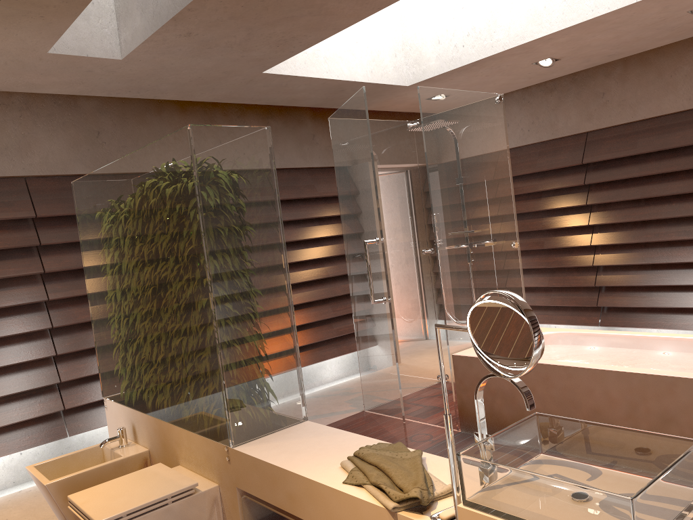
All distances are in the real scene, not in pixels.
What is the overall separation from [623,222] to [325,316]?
279 centimetres

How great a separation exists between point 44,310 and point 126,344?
1.53 m

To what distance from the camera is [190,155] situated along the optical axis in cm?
219

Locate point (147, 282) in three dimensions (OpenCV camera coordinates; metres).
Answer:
(-0.88, 0.10, 2.65)

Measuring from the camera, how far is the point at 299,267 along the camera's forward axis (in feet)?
18.1

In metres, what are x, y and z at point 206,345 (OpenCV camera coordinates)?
(-0.53, 0.33, 2.28)

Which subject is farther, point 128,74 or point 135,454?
point 128,74

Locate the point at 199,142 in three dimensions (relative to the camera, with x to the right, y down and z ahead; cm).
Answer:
(-54, -43, 219)

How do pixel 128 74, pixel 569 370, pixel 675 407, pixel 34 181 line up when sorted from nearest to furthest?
pixel 675 407
pixel 569 370
pixel 128 74
pixel 34 181

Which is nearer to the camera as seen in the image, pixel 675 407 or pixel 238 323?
pixel 238 323

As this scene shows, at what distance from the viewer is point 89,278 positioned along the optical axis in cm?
324

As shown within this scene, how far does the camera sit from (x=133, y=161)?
2.59 metres

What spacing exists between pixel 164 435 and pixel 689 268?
14.4 ft

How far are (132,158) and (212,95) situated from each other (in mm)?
2106

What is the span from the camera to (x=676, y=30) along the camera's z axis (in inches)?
170

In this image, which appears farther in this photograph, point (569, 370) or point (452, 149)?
point (452, 149)

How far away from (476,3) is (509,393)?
2.82 metres

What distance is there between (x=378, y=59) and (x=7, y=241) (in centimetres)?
302

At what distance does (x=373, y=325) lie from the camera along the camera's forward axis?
4.01 meters

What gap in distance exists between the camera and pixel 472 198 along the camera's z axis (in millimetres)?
4043

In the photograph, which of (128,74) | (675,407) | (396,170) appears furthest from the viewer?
(396,170)

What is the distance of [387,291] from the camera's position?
11.9 ft

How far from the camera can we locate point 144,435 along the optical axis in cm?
291
